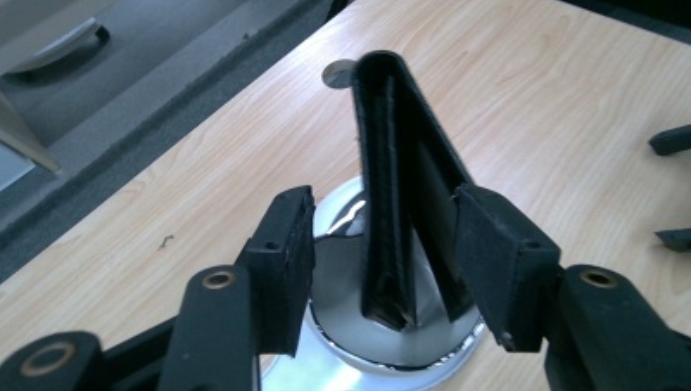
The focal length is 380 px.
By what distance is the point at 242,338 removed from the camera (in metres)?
0.055

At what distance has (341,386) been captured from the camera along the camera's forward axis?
27.8 cm

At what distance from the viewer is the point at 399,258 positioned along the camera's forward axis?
0.537 feet

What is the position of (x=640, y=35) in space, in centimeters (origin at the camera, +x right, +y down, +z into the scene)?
(32.6, -17.7, 40.9)

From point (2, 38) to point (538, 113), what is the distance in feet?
4.079

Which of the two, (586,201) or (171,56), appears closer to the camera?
(586,201)

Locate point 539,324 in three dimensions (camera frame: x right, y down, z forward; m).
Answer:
(0.040, 0.026, 0.076)

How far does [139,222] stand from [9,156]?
1.062 meters

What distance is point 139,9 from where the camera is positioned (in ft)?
5.244

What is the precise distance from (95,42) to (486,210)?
1.894m

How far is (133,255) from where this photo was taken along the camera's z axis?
0.374 m

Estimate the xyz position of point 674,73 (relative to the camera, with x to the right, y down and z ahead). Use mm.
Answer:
(338, -125, 379)

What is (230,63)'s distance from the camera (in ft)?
4.541

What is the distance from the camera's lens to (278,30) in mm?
1434

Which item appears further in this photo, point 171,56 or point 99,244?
point 171,56

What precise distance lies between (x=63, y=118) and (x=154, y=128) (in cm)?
36.8

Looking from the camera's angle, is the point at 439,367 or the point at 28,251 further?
the point at 28,251

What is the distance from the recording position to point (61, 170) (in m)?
1.232

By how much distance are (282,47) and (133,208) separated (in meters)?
1.135

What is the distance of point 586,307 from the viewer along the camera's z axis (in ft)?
0.197

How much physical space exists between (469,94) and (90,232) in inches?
16.94

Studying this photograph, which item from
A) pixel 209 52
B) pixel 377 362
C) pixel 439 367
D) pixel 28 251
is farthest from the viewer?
pixel 209 52

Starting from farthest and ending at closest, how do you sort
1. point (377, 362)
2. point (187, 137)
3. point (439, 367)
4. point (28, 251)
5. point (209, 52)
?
point (209, 52) > point (28, 251) > point (187, 137) > point (439, 367) > point (377, 362)
